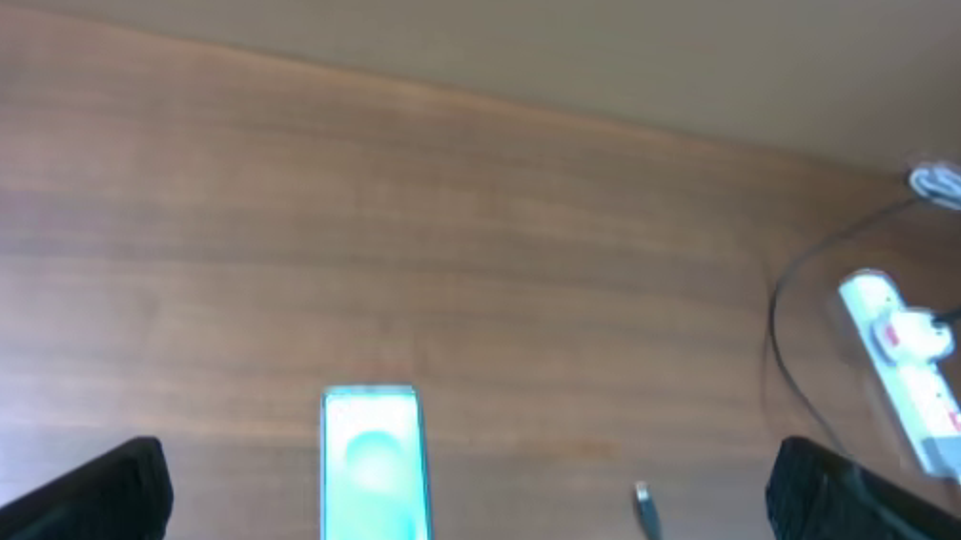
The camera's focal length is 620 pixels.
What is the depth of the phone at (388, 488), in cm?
41.1
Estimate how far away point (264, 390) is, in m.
0.432
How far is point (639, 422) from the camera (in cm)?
50.9
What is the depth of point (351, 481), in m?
0.412
